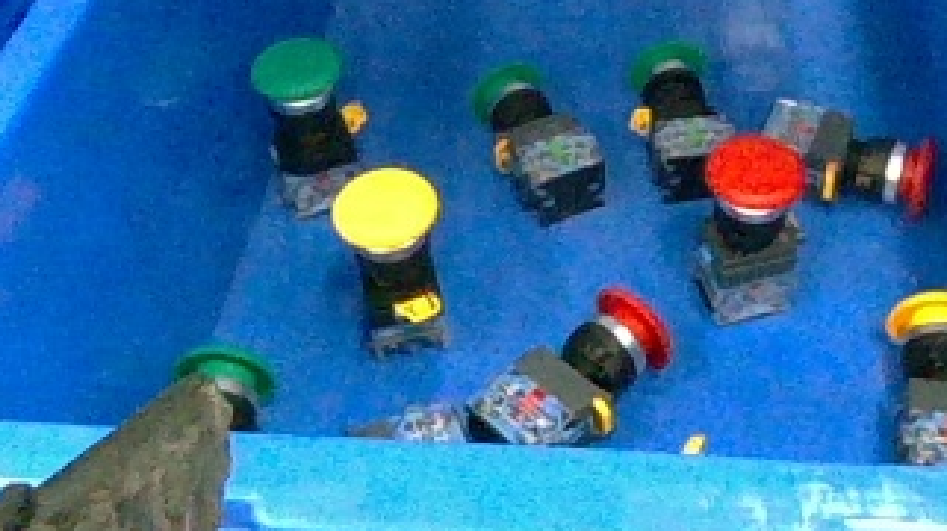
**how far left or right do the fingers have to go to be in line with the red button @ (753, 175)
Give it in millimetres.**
55 millimetres right

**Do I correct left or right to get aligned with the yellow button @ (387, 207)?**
left

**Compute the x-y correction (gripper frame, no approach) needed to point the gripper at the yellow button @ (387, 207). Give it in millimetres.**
88 millimetres left, 173 millimetres down

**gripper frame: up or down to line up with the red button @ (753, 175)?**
down

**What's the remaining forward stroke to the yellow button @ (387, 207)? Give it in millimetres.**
310 millimetres

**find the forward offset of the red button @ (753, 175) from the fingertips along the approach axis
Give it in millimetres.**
330 millimetres

